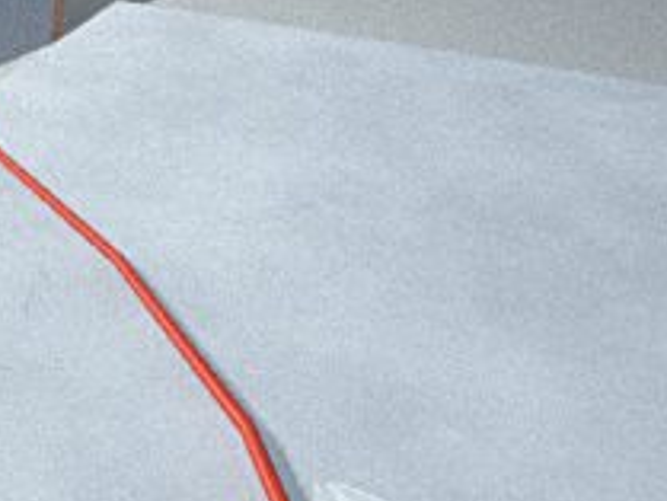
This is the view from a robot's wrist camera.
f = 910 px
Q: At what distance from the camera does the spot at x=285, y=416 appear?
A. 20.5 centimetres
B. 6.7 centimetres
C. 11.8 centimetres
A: A. 20.5 centimetres
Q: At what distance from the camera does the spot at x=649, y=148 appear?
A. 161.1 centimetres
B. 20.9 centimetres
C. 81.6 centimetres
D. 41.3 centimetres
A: D. 41.3 centimetres
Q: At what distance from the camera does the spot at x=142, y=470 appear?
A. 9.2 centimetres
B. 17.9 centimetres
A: B. 17.9 centimetres
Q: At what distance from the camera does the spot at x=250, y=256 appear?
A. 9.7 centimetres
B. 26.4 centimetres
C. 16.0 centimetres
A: B. 26.4 centimetres
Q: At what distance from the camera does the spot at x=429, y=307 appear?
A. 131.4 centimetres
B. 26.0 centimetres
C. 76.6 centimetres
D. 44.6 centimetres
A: B. 26.0 centimetres
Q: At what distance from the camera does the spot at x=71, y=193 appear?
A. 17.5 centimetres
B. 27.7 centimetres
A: B. 27.7 centimetres
